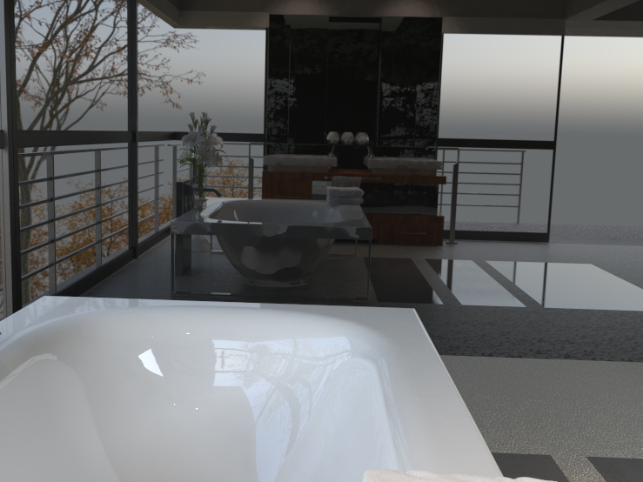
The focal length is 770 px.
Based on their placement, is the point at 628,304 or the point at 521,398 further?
the point at 628,304

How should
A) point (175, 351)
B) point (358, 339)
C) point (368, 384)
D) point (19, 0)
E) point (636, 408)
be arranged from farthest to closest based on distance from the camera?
1. point (19, 0)
2. point (636, 408)
3. point (175, 351)
4. point (358, 339)
5. point (368, 384)

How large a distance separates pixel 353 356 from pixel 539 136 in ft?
6.42

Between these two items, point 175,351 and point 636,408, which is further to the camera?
point 636,408

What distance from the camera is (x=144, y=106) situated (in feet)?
12.4

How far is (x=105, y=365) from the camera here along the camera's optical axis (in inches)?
95.3

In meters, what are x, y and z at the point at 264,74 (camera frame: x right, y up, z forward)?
(-0.28, 0.81, 3.77)

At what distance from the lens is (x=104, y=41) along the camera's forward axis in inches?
147

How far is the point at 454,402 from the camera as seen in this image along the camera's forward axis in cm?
178

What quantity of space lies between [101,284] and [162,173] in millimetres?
655

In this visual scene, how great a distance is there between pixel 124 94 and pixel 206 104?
409mm

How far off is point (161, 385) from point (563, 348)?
2.27 m

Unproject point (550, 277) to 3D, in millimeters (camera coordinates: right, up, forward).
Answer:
(1140, -181, 3907)

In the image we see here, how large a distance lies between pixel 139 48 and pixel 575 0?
210 centimetres

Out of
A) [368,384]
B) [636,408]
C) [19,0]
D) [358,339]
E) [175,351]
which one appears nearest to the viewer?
[368,384]

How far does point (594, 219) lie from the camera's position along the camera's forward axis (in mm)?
3866

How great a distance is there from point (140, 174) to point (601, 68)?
230cm

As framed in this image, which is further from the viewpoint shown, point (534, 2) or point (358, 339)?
point (534, 2)

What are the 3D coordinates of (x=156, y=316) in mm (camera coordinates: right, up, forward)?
(-554, -252, 2562)

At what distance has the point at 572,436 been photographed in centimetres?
294

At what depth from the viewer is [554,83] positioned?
377cm

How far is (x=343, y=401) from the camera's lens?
7.49 feet

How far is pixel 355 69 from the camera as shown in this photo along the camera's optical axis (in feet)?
12.3
